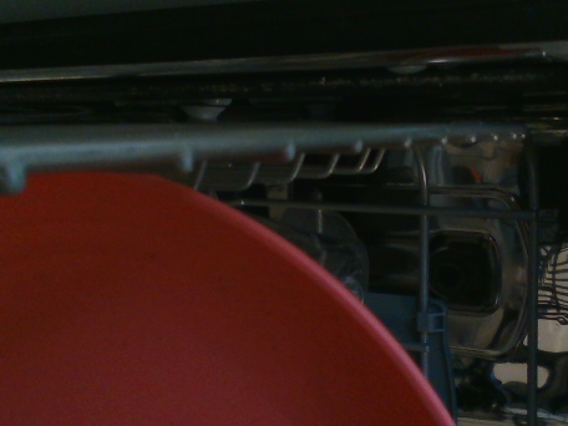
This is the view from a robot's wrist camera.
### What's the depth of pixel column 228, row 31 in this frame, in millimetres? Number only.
349

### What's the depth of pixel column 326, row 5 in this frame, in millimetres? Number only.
324

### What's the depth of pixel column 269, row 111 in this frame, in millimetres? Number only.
394

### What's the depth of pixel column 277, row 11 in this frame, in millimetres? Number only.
336

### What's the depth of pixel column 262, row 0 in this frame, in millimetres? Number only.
339

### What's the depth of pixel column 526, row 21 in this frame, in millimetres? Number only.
286

